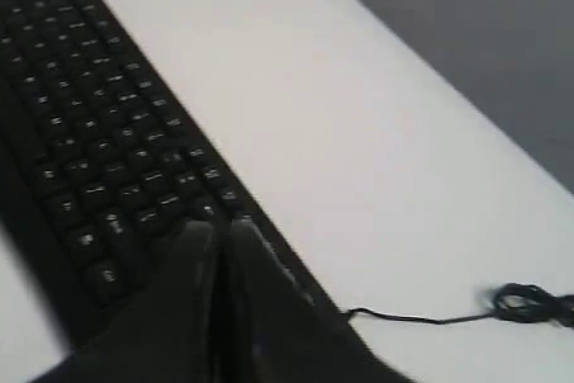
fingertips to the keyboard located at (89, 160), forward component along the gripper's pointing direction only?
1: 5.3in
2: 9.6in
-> 2: 9.6in
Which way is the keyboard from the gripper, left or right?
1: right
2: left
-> 2: left
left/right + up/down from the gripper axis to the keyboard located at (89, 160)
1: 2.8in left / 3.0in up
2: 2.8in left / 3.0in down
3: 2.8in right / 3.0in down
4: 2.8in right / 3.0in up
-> 2: 2.8in left / 3.0in down
